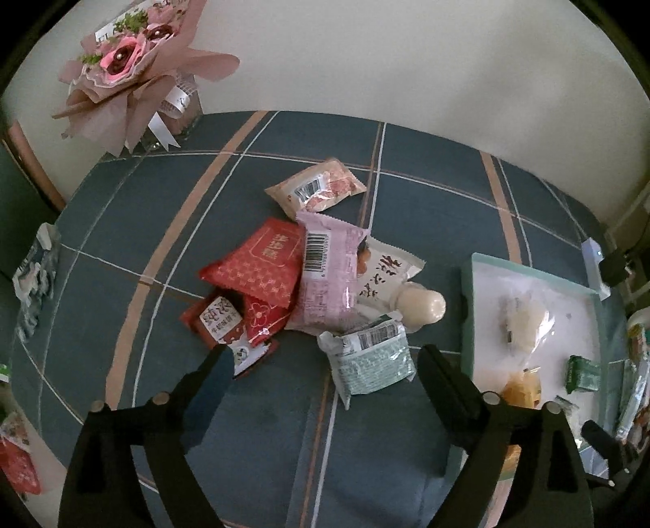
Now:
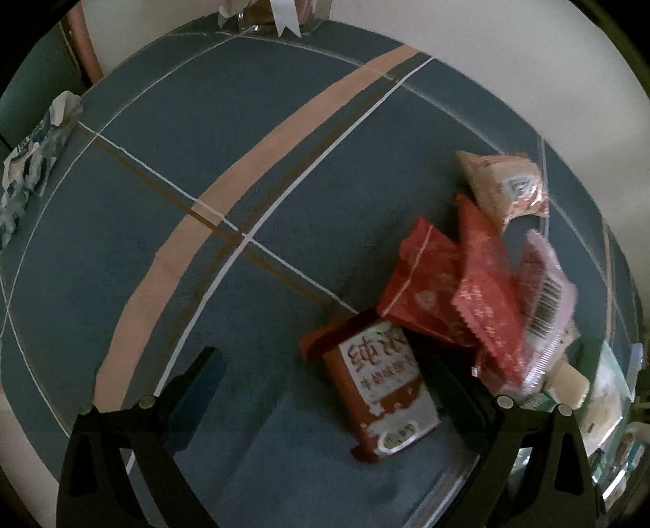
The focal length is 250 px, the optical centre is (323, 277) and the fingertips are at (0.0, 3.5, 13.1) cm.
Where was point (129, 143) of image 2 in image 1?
[99, 253]
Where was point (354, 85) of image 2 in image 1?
[214, 170]
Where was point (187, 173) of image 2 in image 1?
[132, 261]
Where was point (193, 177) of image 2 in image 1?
[136, 262]
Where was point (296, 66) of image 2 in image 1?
[181, 170]
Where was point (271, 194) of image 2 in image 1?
[173, 259]
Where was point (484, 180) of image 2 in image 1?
[281, 198]
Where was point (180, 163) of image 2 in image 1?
[130, 258]
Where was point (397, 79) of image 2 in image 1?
[242, 152]
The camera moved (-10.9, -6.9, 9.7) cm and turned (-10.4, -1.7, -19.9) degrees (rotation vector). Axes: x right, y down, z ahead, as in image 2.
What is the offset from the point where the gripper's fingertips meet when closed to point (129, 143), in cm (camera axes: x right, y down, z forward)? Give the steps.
Match in image 1: (99, 253)
Lens distortion: too large to triangulate
Depth by eye ~ 14.3 cm
Right of the camera ~ -16.9 cm
Down from the camera ~ -11.7 cm
Offset = (right, down, depth) - fingertips = (-16.9, -11.7, 14.3) - (0.0, 3.5, 13.1) = (-16.9, -15.2, 1.2) cm
Between the fingers? no
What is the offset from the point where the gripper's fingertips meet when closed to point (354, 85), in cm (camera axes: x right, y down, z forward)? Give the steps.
Match in image 1: (214, 170)
Lens distortion: too large to triangulate
Depth by eye ~ 18.0 cm
Right of the camera ~ 2.8 cm
Down from the camera ~ -18.0 cm
Offset = (right, down, depth) - fingertips = (2.8, -18.0, 18.0) - (0.0, 3.5, 13.1) = (2.8, -21.5, 4.9) cm
Between the fingers? no
